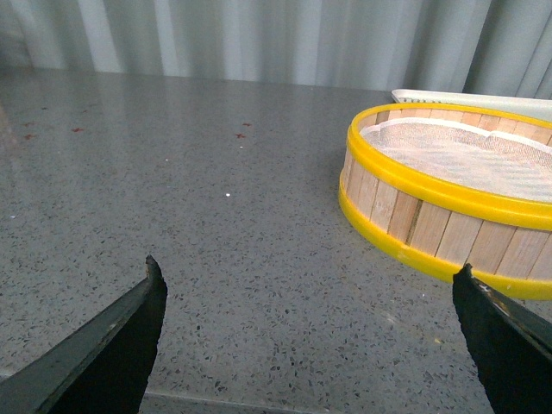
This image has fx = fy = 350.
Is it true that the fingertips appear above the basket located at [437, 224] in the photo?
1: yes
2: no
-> 2
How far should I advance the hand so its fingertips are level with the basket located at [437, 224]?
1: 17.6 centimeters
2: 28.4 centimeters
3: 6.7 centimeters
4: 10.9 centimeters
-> 4
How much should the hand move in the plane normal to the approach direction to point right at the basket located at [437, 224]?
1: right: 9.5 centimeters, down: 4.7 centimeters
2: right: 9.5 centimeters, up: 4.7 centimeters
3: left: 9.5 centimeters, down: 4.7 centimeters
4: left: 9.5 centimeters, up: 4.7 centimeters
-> 1
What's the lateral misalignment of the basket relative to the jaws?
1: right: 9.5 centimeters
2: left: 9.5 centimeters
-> 1
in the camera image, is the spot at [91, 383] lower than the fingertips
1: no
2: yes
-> 2
